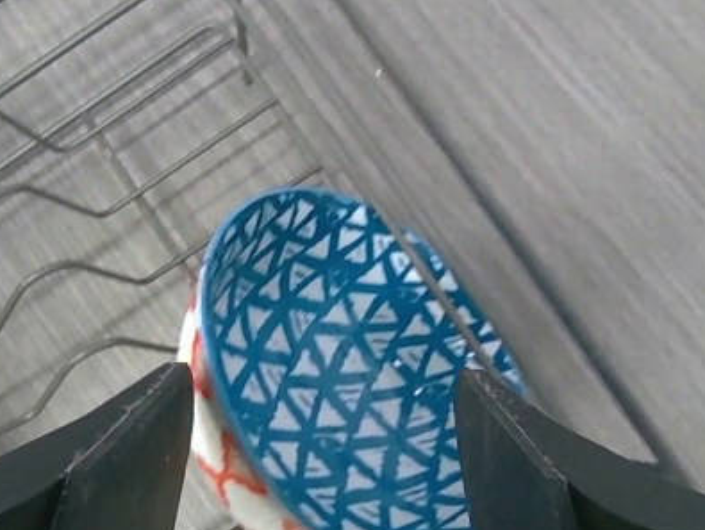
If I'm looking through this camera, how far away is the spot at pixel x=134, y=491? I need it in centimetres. 10.3 centimetres.
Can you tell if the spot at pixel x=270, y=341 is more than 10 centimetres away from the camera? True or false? True.
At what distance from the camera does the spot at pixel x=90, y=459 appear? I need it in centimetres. 8.8 centimetres.
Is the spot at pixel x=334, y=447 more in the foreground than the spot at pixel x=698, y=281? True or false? True.
